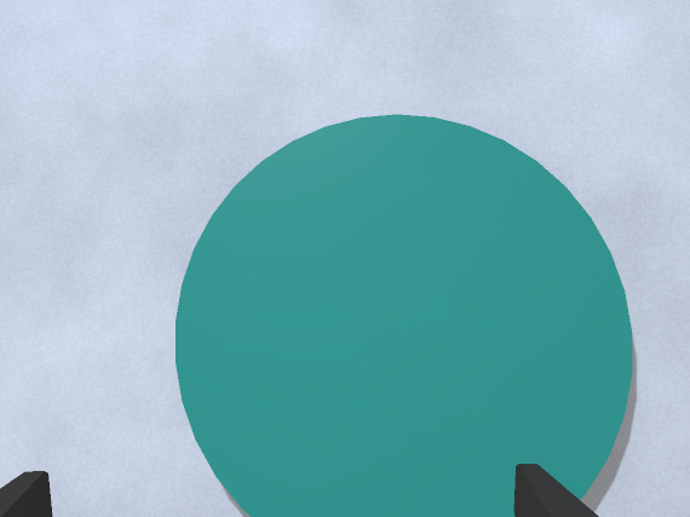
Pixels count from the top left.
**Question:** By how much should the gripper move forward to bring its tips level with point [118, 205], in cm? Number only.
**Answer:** 4.5

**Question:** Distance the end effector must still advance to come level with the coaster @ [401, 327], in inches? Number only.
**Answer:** 1.0

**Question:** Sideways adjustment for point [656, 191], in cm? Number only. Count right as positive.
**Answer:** 8.6

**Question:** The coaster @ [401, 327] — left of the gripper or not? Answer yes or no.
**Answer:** no

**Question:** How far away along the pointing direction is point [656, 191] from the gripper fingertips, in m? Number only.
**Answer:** 0.035

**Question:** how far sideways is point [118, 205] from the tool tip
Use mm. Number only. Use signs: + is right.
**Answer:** -46

